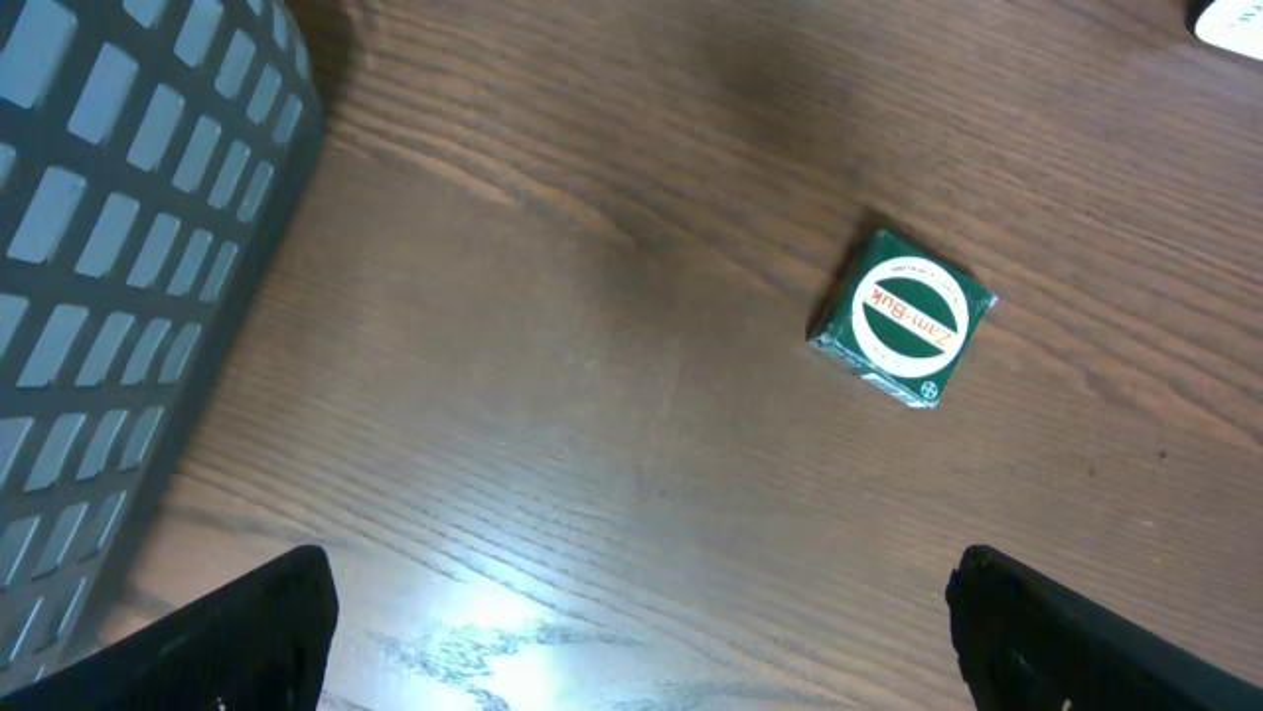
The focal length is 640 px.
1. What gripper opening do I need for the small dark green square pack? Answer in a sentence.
For the small dark green square pack, the width is 6.3 cm.
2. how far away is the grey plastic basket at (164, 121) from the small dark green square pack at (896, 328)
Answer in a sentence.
From the small dark green square pack at (896, 328) to the grey plastic basket at (164, 121) it is 29.3 cm.
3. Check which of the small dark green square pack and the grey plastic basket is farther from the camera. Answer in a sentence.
Comparing the small dark green square pack with the grey plastic basket, the object at greater depth is the small dark green square pack.
